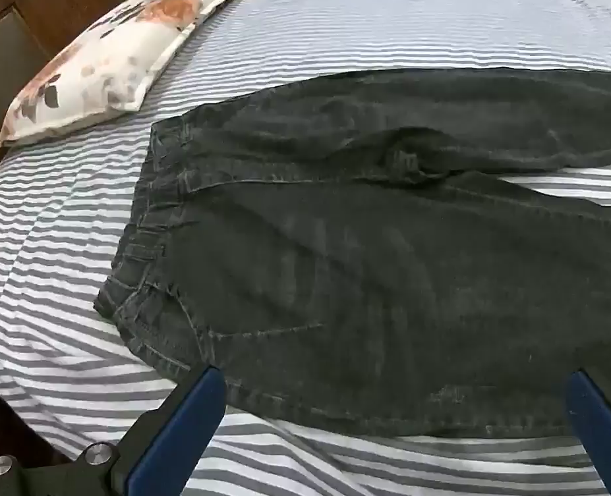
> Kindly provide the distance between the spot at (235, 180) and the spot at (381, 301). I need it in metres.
0.222 metres
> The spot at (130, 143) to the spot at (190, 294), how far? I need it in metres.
0.326 metres
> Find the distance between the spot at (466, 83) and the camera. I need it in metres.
0.464 metres
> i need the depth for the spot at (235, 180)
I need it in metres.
0.447 metres
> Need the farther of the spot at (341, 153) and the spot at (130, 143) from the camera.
the spot at (130, 143)
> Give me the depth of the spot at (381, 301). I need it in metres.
0.321 metres
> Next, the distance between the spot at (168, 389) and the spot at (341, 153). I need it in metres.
0.288 metres
